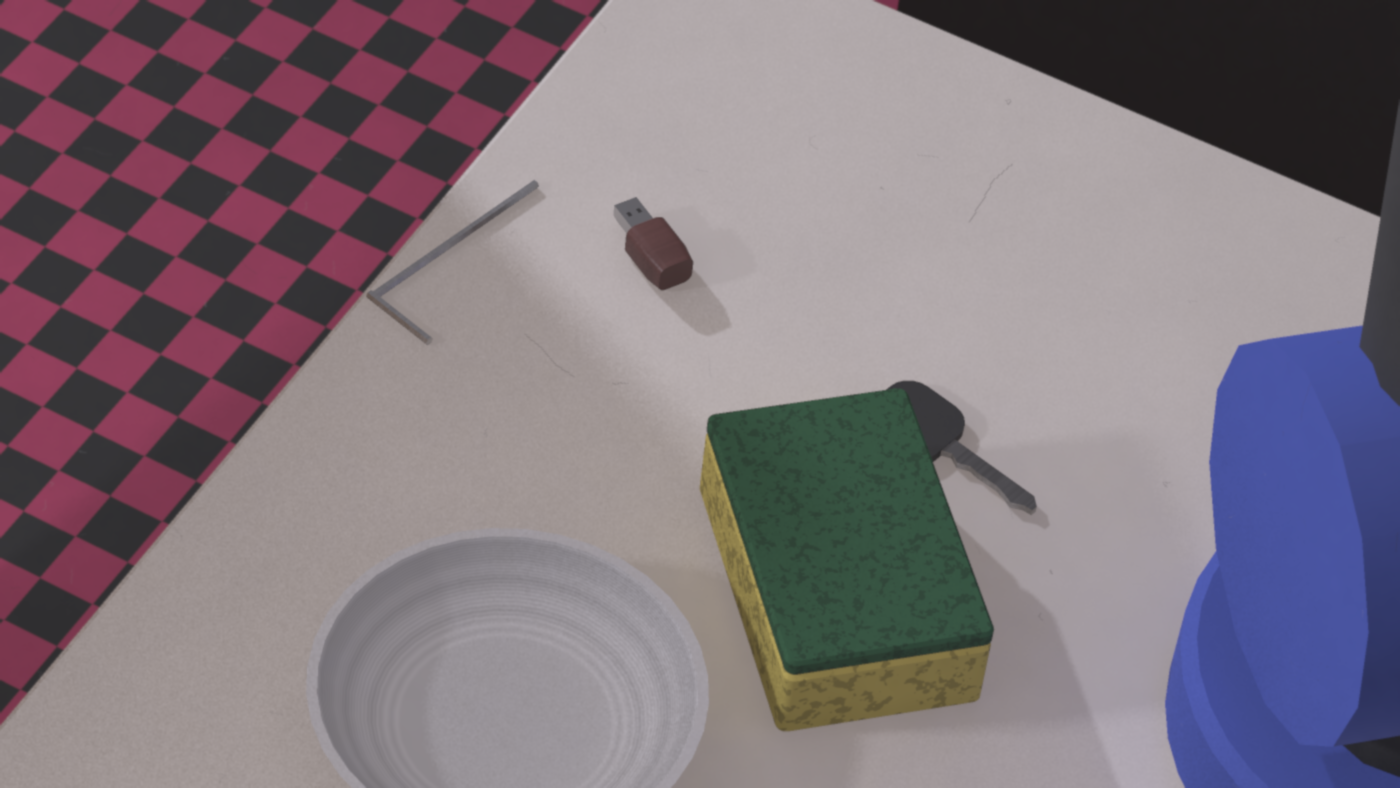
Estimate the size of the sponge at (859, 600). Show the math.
Actual span ≈ 9.8 cm
Edge pixels: (796, 402), (896, 713)
Span in the image = √((896 − 796)² + (713 − 402)²) = 327 px
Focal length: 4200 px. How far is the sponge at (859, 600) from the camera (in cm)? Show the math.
Distance = focal length × actual span ÷ span in the image = 4200 × 9.8 ÷ 327 = 125.9 cm
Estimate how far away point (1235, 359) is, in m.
1.121
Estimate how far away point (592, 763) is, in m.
1.163
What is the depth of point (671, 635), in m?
1.177
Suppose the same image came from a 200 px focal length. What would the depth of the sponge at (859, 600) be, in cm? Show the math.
Distance = focal length × actual span ÷ span in the image = 200 × 9.8 ÷ 327 = 6.0 cm
